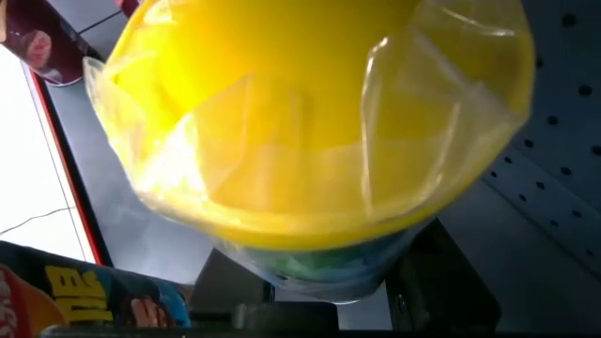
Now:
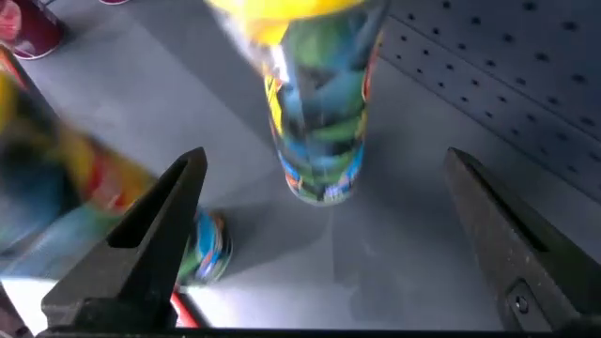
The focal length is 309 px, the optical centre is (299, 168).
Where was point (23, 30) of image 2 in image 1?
[51, 60]
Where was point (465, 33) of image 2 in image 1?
[538, 134]
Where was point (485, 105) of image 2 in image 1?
[553, 219]
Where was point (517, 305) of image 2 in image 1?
on the gripper
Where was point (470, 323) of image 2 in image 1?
out of view
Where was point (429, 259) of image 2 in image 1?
out of view
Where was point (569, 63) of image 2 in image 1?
out of view
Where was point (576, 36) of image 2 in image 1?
out of view
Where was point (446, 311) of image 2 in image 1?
out of view
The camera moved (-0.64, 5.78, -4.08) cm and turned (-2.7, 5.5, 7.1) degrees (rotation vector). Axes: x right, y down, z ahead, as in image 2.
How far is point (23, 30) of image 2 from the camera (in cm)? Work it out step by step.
Match in image 1: (51, 60)
Lens distortion: small
With the camera's turn undone = (51, 60) rotated by (2.7, -5.5, -7.1) degrees = (-21, 70)
Shift in x = -21 - 23 = -44 px
Pixels from centre = -21 - 299 = -320 px
Depth = (focal length · move right - pixels from centre · move ahead) / shift = (309 · (-0.64) - (-320) · (-4.08)) / (-44) = (-197.76 - 1305.6) / (-44) = -1503.36 / (-44) = 34.2 cm
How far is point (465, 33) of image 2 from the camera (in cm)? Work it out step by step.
Match in image 1: (538, 134)
Lens distortion: small
With the camera's turn undone = (538, 134) rotated by (2.7, -5.5, -7.1) degrees = (489, 96)
Shift in y = 96 - 33 = 63 px
Pixels from centre = 96 - 168 = -72 px
Depth = (focal length · move down - pixels from centre · move ahead) / shift = (309 · 5.78 - (-72) · (-4.08)) / 63 = (1786.02 - 293.76) / 63 = 1492.26 / 63 = 23.7 cm
